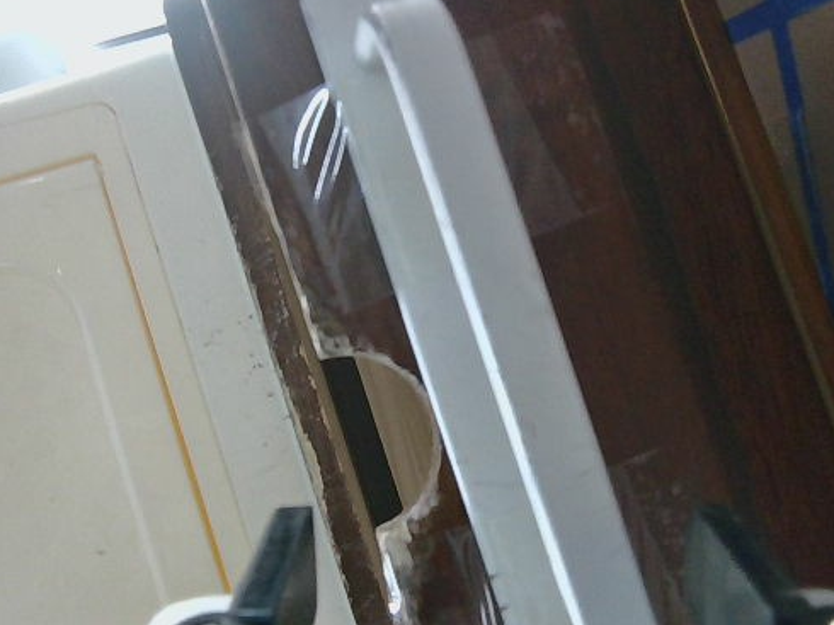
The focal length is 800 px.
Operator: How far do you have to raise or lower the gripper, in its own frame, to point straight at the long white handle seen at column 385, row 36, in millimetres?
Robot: 92 up
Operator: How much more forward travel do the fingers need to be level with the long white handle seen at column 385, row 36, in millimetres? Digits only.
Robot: 6
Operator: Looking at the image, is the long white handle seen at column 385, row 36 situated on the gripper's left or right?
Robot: left
